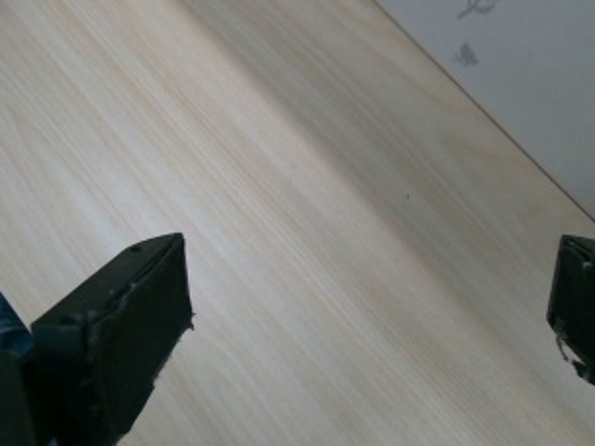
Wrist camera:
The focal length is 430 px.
Give me the range from the camera to the spot at pixel <202, 337>.
a: 22.8 cm
b: 11.5 cm

a

Need depth of the spot at pixel <81, 112> from the camera.
a: 9.8 cm
b: 16.0 cm
c: 26.3 cm
d: 43.1 cm

c

Need to know the nearer one: the spot at pixel <208, 153> or the spot at pixel <550, 401>.
a: the spot at pixel <550, 401>
b: the spot at pixel <208, 153>

a

Is the separation between the spot at pixel <96, 77> and the camera under 10 cm?
a: No
b: Yes

a

Distance of the spot at pixel <378, 358> from the lens?
a: 100.1 cm
b: 21.3 cm
c: 46.1 cm
d: 9.8 cm

b

What's the range from the camera to the spot at pixel <251, 341>?
a: 22.4 cm
b: 33.7 cm

a

